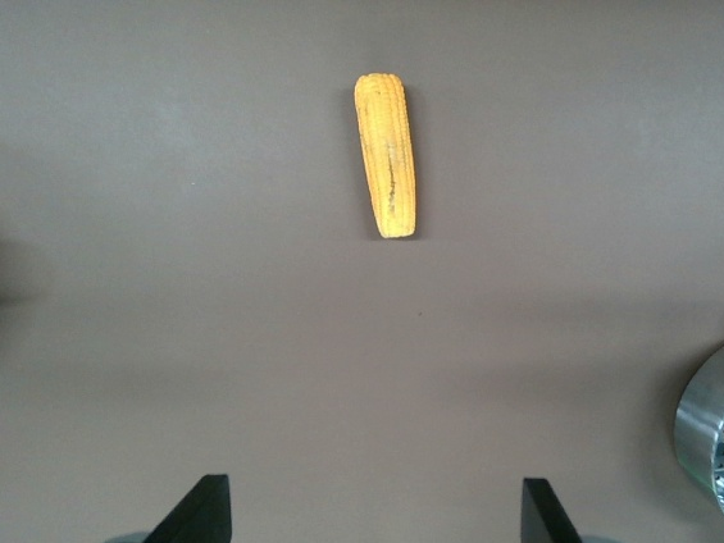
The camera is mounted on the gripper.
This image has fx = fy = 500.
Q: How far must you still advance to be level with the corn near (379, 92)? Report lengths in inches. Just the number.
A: 12.4
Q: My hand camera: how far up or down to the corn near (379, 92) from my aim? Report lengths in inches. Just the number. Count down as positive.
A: -8.8
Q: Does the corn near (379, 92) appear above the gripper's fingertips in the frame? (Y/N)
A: Y
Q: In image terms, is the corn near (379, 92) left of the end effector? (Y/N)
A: Y
